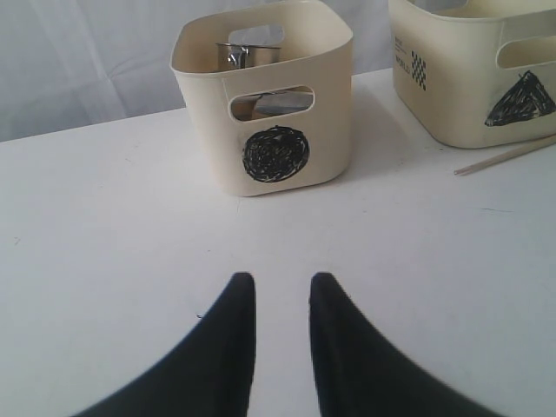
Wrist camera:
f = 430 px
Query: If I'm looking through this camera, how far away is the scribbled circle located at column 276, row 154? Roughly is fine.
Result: 44 centimeters
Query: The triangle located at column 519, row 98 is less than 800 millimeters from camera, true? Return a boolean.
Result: True
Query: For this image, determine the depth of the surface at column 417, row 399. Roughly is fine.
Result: 6 centimeters
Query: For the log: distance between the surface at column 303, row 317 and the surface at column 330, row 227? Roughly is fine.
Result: 11 centimeters
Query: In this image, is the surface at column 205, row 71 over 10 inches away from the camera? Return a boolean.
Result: True
